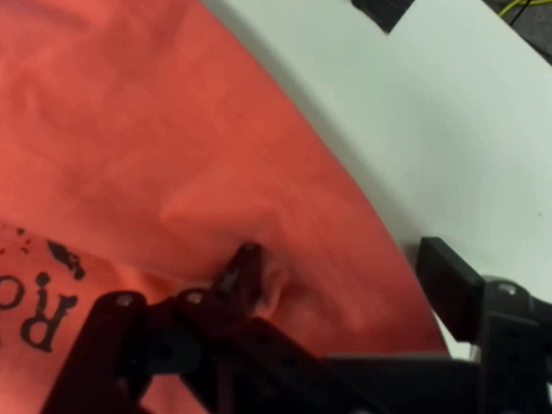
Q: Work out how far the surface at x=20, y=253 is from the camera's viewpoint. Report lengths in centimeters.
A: 14.8cm
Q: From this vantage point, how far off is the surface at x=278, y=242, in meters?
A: 0.155m
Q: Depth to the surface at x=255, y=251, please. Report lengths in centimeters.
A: 15.0cm
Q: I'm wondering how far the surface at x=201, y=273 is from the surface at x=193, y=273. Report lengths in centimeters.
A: 0.3cm
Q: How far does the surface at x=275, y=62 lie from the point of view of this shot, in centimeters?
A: 15.4cm
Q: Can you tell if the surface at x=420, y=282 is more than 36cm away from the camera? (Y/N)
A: N
